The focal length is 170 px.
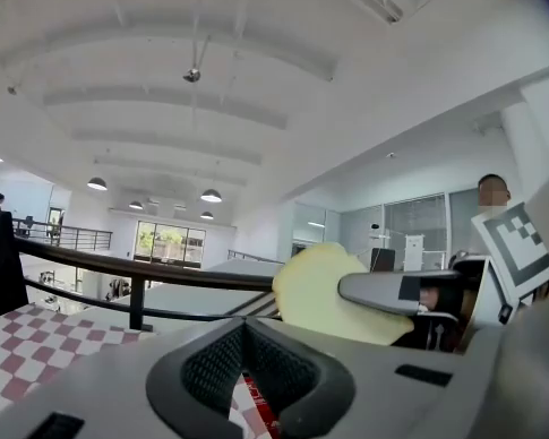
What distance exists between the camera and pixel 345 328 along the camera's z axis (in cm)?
13.4

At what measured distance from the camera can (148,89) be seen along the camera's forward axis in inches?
87.68

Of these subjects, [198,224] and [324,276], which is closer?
[324,276]

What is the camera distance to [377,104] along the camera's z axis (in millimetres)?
1423

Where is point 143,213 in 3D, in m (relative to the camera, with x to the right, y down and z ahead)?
(-5.285, -0.363, 5.694)

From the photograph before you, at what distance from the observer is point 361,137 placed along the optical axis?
1609 mm

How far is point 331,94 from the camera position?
6.979 ft

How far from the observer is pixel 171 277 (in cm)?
63.9

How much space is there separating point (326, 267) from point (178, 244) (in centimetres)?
712.5

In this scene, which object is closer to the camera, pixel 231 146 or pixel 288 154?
pixel 288 154

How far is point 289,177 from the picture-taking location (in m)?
3.078

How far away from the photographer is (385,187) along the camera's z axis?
3.220m

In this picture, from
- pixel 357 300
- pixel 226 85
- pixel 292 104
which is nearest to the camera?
pixel 357 300

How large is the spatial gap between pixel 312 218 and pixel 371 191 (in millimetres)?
1443

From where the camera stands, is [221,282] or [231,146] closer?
[221,282]

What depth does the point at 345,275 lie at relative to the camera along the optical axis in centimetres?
15.7

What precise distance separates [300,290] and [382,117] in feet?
6.079

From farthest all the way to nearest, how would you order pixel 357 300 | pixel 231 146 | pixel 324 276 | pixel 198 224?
pixel 198 224, pixel 231 146, pixel 324 276, pixel 357 300

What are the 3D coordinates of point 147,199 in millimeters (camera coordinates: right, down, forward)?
(-4955, -899, 5618)

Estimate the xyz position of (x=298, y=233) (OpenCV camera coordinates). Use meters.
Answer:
(0.558, 0.325, 4.003)

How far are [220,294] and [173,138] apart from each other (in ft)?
12.889

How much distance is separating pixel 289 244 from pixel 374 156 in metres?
2.387

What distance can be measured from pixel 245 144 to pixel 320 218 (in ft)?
8.535
